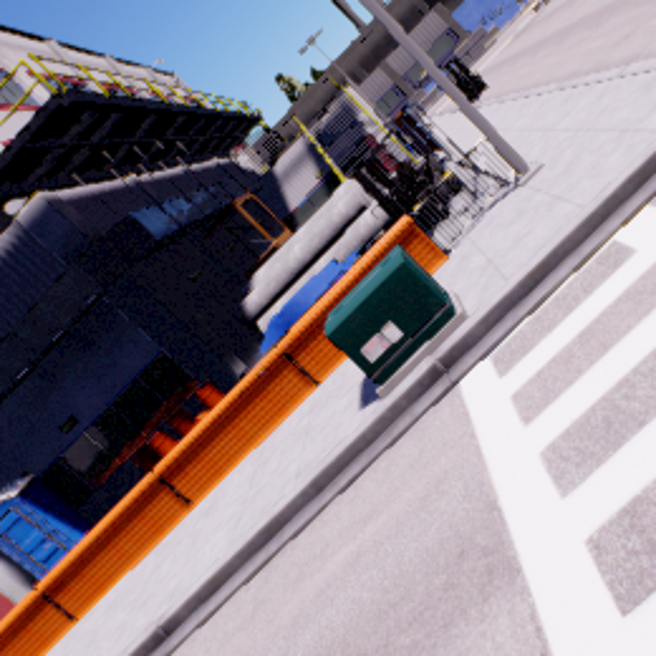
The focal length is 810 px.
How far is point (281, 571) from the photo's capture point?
30.1 feet

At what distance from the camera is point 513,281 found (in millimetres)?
9341

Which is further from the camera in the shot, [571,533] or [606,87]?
[606,87]

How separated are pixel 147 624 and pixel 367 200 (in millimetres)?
18488

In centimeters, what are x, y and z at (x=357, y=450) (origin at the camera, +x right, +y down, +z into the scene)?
(40, 151, 984)

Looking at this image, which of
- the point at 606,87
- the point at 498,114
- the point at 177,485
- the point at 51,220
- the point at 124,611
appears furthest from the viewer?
the point at 498,114

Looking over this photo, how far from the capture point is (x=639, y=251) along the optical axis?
7.73 meters

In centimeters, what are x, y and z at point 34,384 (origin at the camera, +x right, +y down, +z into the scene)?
(-802, 163, 2333)

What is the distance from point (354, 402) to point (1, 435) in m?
15.8

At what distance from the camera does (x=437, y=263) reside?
45.0ft

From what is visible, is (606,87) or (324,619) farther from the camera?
(606,87)

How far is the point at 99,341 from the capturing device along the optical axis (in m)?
22.9

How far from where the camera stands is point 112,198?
26992mm

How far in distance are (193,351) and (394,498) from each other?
15254 mm

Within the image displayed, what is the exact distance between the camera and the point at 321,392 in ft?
44.8

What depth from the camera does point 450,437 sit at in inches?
317

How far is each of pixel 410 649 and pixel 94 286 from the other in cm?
1709

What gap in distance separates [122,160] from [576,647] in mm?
27183

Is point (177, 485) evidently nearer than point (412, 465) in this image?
No

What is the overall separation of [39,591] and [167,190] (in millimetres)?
20527

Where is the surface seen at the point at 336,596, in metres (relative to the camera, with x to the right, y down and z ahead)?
(0.11, 2.47, 7.36)

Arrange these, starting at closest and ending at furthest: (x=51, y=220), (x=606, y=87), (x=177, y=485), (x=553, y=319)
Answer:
(x=553, y=319)
(x=606, y=87)
(x=177, y=485)
(x=51, y=220)

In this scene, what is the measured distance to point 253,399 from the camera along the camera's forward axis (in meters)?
14.5
